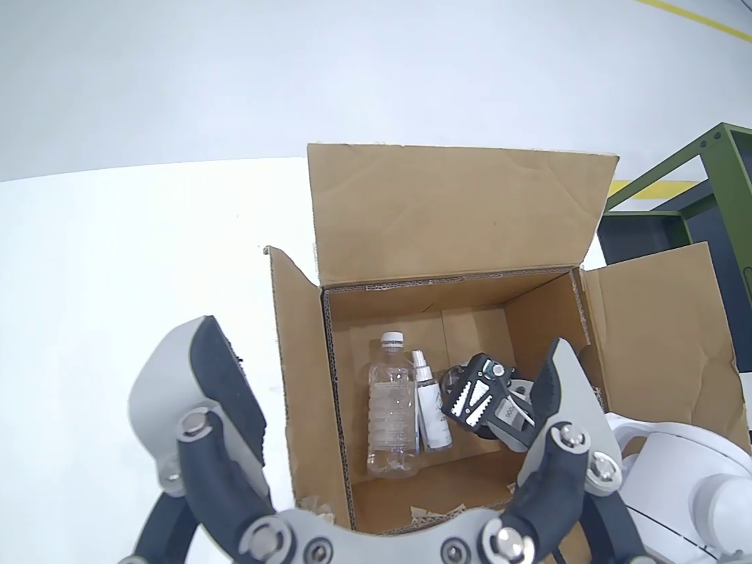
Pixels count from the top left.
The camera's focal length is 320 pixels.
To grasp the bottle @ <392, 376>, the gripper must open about 6.0 cm.
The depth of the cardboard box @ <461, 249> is 32.4 cm.
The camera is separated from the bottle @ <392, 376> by 41.6 cm.
